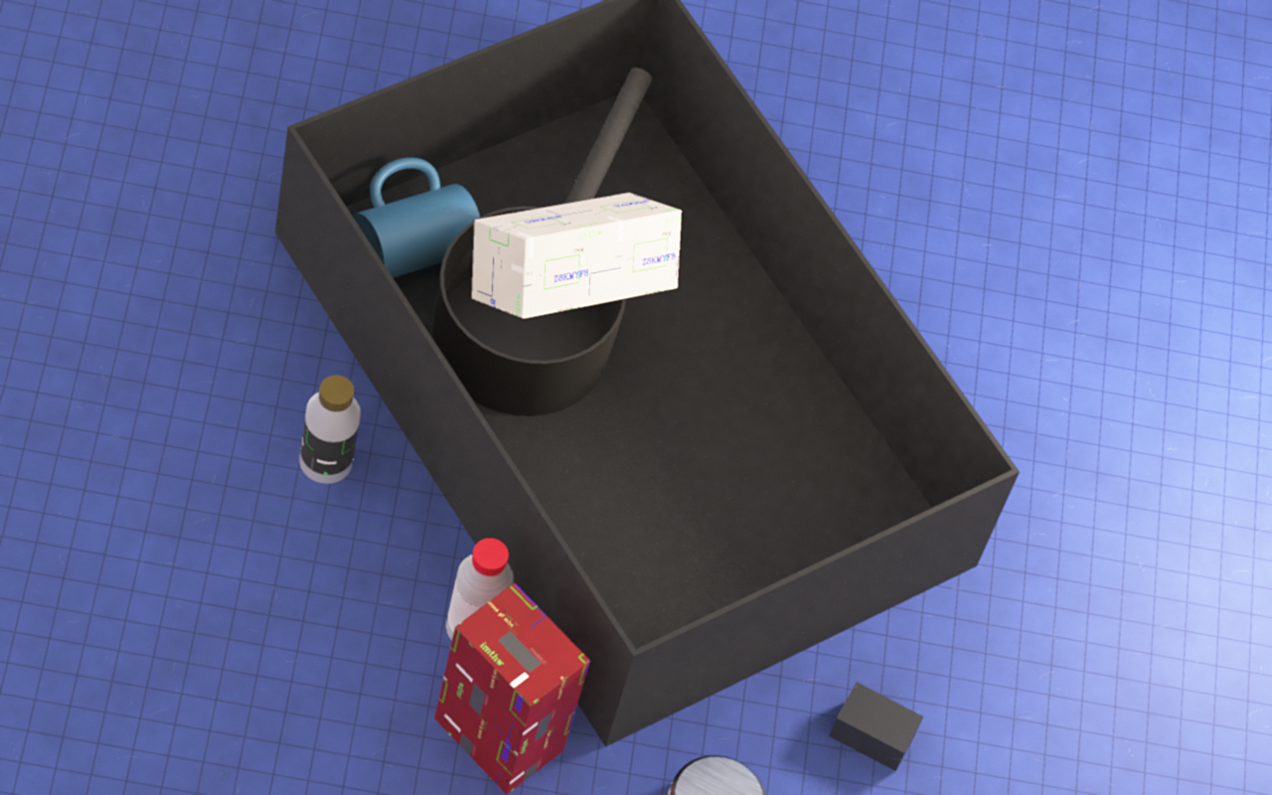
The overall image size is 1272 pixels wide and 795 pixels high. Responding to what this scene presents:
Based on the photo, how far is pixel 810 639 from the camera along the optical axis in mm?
3410

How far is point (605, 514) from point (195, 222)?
0.479 m

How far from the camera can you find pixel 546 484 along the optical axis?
11.393ft

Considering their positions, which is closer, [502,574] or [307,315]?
[502,574]

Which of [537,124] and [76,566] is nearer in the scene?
[76,566]

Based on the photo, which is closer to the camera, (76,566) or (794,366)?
(76,566)

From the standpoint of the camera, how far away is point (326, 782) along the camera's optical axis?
10.786ft

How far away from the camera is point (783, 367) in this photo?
3.577 meters

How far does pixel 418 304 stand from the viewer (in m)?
3.554

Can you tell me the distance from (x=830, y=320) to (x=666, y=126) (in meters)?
0.282

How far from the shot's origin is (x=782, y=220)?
11.670ft

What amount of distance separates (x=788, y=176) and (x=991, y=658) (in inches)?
18.76

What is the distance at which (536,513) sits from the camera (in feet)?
10.730

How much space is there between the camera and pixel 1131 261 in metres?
3.704

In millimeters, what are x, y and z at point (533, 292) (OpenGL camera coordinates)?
(-89, 91, -3333)

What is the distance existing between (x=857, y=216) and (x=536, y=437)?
414 mm

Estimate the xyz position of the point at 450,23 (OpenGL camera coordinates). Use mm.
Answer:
(-180, 364, -3735)
